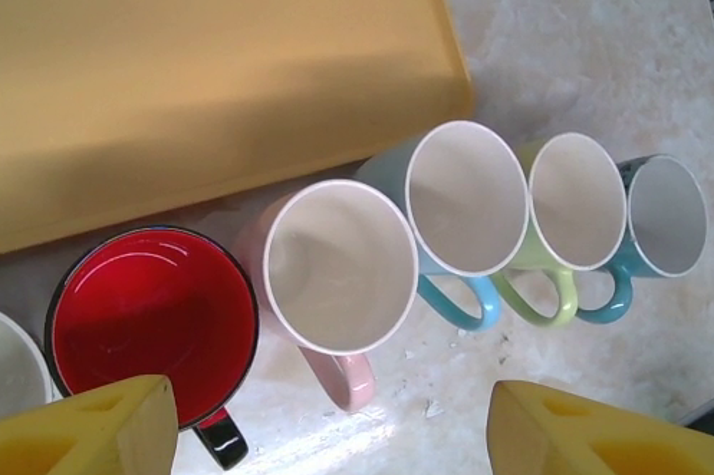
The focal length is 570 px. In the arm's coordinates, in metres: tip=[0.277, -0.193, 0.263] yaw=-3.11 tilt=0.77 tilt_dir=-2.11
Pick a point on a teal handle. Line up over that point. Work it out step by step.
Teal handle: pixel (614, 310)
Spot straight below the gripper: (125, 329)
Error right in the image ≈ 0.287 m
Error up in the image ≈ 0.011 m
Image right, in the arm's axes = (cos(yaw), sin(yaw)) = (cos(-3.11), sin(-3.11)) = (-1.000, -0.032)
Image up, in the arm's axes = (-sin(yaw), cos(yaw)) = (0.032, -1.000)
Move = error right × image right + error up × image up = 0.287 × (-1.000, -0.032) + 0.011 × (0.032, -1.000) = (-0.287, -0.020) m
Target = tip + move = (0.277, -0.193) + (-0.287, -0.020) = (-0.010, -0.213) m
Distance to move = √((-0.287)² + (-0.020)²) = 0.288 m
Lined up before the move (within 0.02 m)? 0.288 ≥ 0.02, so no
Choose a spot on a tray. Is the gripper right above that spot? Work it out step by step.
Tray: pixel (128, 66)
Spot straight below the gripper: (125, 329)
Error right in the image ≈ -0.008 m
Error up in the image ≈ 0.149 m
Image right, in the arm's axes = (cos(yaw), sin(yaw)) = (cos(-3.11), sin(-3.11)) = (-1.000, -0.032)
Image up, in the arm's axes = (-sin(yaw), cos(yaw)) = (0.032, -1.000)
Move = error right × image right + error up × image up = -0.008 × (-1.000, -0.032) + 0.149 × (0.032, -1.000) = (0.013, -0.149) m
Target = tip + move = (0.277, -0.193) + (0.013, -0.149) = (0.290, -0.342) m
Distance to move = √(0.013² + (-0.149)²) = 0.150 m
Lined up (within 0.02 m)? 0.150 ≥ 0.02, so no
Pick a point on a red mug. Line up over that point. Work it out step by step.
Red mug: pixel (157, 302)
Spot straight below the gripper: (125, 329)
Error right in the image ≈ 0.015 m
Error up in the image ≈ 0.015 m
Image right, in the arm's axes = (cos(yaw), sin(yaw)) = (cos(-3.11), sin(-3.11)) = (-1.000, -0.032)
Image up, in the arm's axes = (-sin(yaw), cos(yaw)) = (0.032, -1.000)
Move = error right × image right + error up × image up = 0.015 × (-1.000, -0.032) + 0.015 × (0.032, -1.000) = (-0.015, -0.015) m
Target = tip + move = (0.277, -0.193) + (-0.015, -0.015) = (0.262, -0.208) m
Distance to move = √((-0.015)² + (-0.015)²) = 0.021 m
Lined up before the move (within 0.02 m)? 0.021 ≥ 0.02, so no
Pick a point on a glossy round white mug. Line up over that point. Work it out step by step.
Glossy round white mug: pixel (329, 253)
Spot straight below the gripper: (125, 329)
Error right in the image ≈ 0.112 m
Error up in the image ≈ 0.044 m
Image right, in the arm's axes = (cos(yaw), sin(yaw)) = (cos(-3.11), sin(-3.11)) = (-1.000, -0.032)
Image up, in the arm's axes = (-sin(yaw), cos(yaw)) = (0.032, -1.000)
Move = error right × image right + error up × image up = 0.112 × (-1.000, -0.032) + 0.044 × (0.032, -1.000) = (-0.111, -0.048) m
Target = tip + move = (0.277, -0.193) + (-0.111, -0.048) = (0.166, -0.241) m
Distance to move = √((-0.111)² + (-0.048)²) = 0.121 m
Lined up before the move (within 0.02 m)? 0.121 ≥ 0.02, so no
